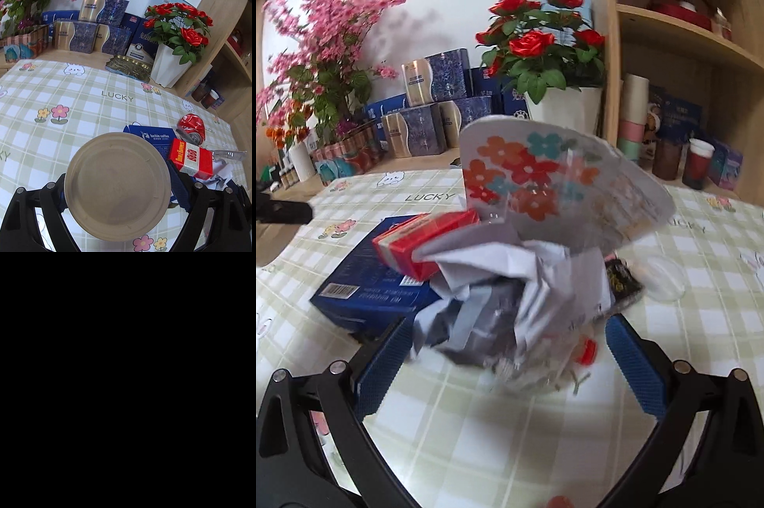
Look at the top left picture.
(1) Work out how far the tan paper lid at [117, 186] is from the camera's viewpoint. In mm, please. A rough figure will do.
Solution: 80
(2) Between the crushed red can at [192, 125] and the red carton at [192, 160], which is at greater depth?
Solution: crushed red can
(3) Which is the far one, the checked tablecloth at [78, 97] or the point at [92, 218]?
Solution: checked tablecloth at [78, 97]
